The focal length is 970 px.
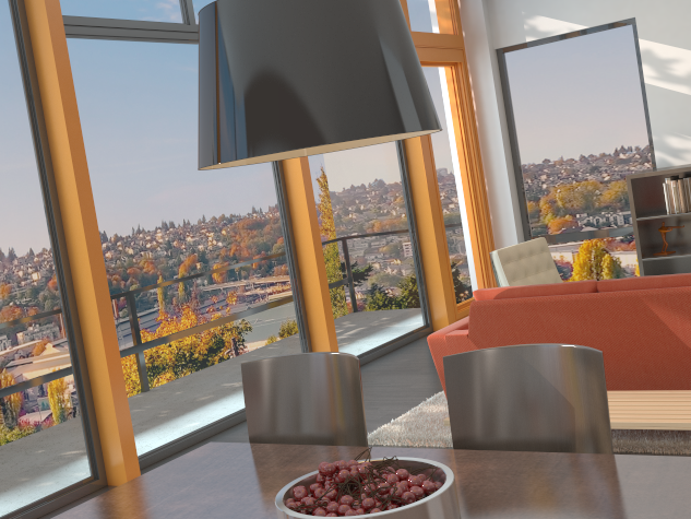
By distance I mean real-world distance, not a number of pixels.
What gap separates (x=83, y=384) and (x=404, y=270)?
3.91m

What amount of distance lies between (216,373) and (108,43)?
7.43 ft

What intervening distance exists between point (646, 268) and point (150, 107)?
4861 mm

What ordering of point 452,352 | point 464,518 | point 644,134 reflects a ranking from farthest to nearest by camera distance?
point 644,134 > point 452,352 > point 464,518

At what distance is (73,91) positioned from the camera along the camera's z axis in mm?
5369

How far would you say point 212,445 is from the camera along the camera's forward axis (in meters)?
3.27

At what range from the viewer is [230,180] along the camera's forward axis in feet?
22.3

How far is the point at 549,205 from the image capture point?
9869 millimetres

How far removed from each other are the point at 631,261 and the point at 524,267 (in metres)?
2.61

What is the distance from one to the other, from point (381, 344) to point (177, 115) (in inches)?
115

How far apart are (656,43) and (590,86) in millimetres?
739

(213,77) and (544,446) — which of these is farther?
(544,446)

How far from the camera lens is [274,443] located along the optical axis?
10.8 ft

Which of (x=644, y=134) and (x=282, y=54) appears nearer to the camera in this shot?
(x=282, y=54)

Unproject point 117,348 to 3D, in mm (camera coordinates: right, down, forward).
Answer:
(-1305, 506, 5488)

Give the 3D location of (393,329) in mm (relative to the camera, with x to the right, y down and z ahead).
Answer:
(416, 608, 8499)

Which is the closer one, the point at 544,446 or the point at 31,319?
the point at 544,446

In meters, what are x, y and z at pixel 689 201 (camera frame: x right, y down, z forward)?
(2.97, -0.50, 8.53)

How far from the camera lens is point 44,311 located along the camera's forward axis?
5312 millimetres

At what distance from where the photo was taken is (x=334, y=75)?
1.96 m

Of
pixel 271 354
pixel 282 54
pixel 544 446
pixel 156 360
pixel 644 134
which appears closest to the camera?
pixel 282 54

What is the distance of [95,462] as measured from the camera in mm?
5508

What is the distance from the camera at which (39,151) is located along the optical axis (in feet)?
17.6
